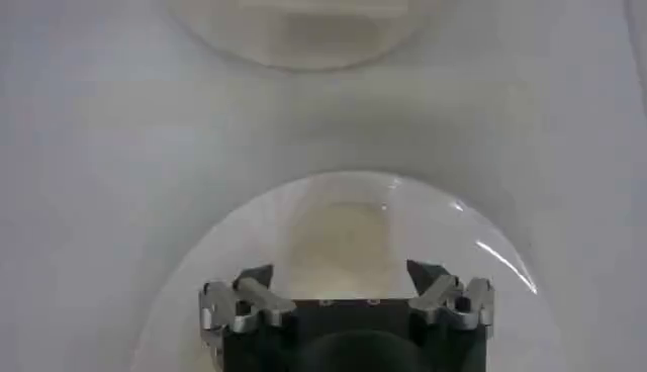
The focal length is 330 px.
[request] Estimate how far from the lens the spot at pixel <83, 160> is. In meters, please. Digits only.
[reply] 0.253
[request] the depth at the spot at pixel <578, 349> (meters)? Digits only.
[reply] 0.271
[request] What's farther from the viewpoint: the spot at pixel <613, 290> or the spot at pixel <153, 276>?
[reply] spot at pixel <613, 290>
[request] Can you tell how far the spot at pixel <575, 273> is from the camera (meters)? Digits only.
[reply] 0.283
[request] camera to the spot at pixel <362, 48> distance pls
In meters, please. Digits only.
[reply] 0.291
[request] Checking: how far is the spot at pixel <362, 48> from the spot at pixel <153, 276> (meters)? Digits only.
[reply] 0.253
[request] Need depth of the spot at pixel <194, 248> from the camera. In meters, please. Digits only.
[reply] 0.226
